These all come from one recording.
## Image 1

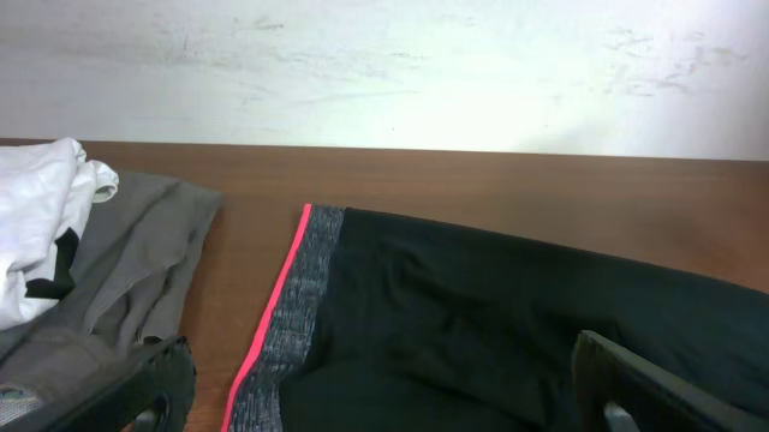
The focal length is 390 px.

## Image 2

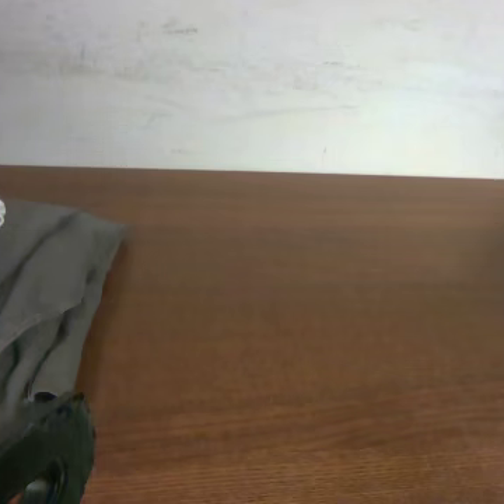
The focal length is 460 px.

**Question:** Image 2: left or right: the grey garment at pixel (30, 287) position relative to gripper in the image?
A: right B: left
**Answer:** B

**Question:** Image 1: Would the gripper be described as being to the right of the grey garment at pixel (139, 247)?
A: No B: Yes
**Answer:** B

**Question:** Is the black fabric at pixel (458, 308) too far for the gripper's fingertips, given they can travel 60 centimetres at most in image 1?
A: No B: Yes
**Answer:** A

